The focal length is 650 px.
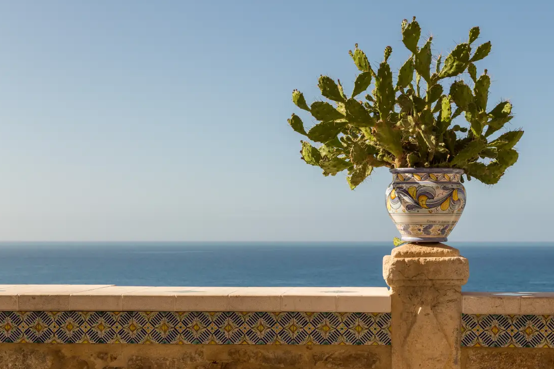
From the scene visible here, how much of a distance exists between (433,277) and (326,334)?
2.22 feet

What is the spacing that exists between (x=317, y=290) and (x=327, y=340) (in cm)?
34

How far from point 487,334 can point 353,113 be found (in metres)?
1.46

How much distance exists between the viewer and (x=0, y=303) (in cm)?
375

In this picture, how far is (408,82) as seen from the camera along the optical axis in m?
3.85

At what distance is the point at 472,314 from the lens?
11.9 feet

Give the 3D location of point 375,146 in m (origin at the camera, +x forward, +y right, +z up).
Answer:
(3.97, 0.60, 0.23)

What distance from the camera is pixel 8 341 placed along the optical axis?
377cm

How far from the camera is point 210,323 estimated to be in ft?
12.1

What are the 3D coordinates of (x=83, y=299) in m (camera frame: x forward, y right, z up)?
(3.72, -1.11, -0.66)

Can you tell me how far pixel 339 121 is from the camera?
3987 mm

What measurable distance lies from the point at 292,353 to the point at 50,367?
1.41 meters

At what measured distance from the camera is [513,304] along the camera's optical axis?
11.7 ft

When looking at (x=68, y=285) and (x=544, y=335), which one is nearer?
(x=544, y=335)

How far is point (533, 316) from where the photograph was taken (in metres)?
3.57

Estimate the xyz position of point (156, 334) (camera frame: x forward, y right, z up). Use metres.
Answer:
(3.71, -0.69, -0.86)

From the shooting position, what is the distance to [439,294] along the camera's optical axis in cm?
358

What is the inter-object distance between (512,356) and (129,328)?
85.5 inches

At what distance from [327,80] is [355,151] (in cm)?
47
